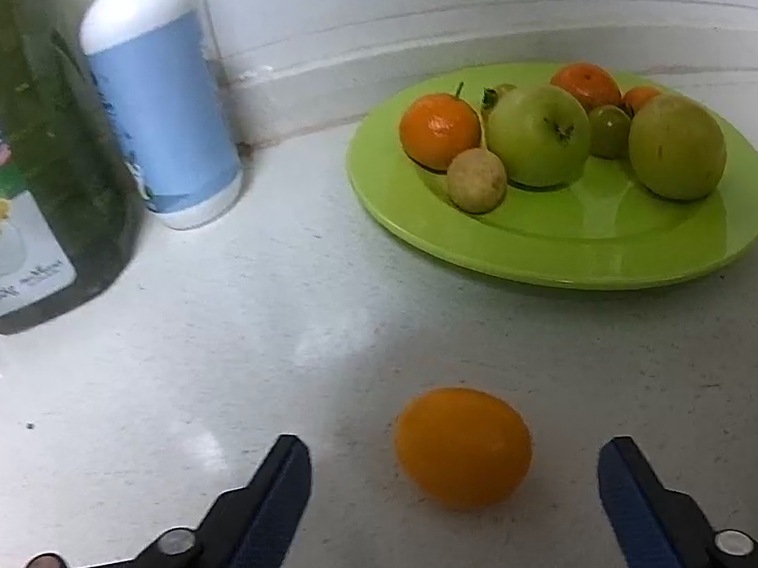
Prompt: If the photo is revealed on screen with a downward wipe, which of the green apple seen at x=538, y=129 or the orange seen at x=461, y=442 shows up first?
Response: the green apple

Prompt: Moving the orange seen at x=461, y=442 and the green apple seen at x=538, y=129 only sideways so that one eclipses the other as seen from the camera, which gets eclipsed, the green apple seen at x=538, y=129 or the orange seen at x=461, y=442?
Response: the green apple

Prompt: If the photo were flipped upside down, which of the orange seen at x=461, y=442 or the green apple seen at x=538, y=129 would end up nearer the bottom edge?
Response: the green apple

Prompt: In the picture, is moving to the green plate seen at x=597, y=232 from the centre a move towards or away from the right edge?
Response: towards

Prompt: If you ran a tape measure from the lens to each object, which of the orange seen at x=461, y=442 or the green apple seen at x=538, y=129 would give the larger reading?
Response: the green apple

